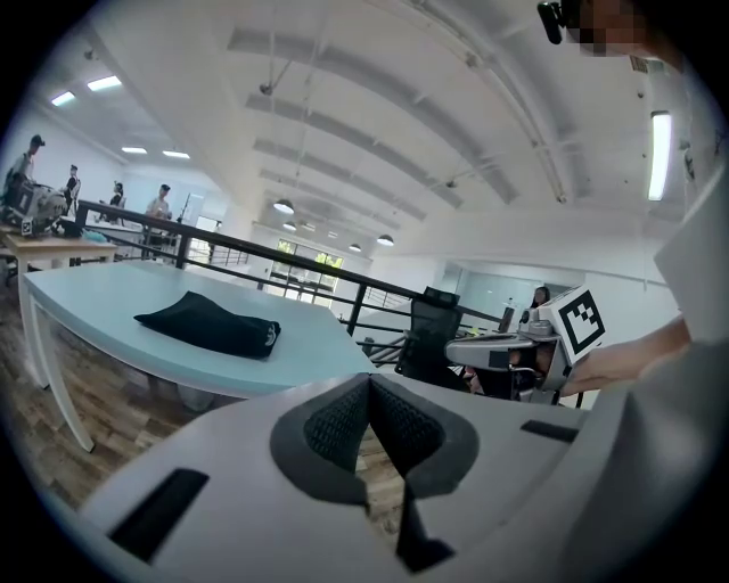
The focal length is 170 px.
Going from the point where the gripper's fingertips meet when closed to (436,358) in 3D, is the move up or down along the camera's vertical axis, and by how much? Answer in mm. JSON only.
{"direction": "down", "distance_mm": 602}

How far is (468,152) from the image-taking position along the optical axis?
2378 mm

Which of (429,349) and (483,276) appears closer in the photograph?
(429,349)

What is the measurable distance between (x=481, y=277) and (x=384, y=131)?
5268mm

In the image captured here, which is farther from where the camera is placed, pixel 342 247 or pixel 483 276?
pixel 342 247

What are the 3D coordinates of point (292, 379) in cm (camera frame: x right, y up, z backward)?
(-16.0, -19.7, -32.6)

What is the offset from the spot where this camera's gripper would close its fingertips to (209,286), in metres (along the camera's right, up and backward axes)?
(-0.805, 0.062, -0.579)

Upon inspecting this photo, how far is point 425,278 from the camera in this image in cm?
543.8

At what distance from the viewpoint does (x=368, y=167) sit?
4.10 m

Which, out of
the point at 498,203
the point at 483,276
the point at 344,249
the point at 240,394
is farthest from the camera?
the point at 344,249

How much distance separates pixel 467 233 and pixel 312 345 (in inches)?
202.48

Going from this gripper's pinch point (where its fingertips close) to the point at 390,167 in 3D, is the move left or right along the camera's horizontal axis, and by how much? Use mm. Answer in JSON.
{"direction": "right", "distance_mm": 580}

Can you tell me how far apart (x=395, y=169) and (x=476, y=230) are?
8.858 feet

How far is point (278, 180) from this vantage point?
16.648ft

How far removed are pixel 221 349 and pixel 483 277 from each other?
664.3 cm

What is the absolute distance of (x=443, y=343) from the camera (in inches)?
60.04

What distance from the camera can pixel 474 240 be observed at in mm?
4127

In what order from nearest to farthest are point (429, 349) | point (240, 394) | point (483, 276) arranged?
point (240, 394)
point (429, 349)
point (483, 276)

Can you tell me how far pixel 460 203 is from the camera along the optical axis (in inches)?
171.43

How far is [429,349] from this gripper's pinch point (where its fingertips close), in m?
1.59

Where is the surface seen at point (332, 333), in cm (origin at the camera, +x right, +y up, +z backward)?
(-14.5, -18.7, -69.3)

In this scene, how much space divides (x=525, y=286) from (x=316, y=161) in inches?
281.12

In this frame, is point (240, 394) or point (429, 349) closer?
point (240, 394)

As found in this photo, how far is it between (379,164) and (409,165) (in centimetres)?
76.4

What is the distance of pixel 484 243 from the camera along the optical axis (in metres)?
3.85

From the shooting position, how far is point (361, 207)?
6285mm

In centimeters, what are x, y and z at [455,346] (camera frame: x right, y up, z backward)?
(10.9, -7.3, -19.3)
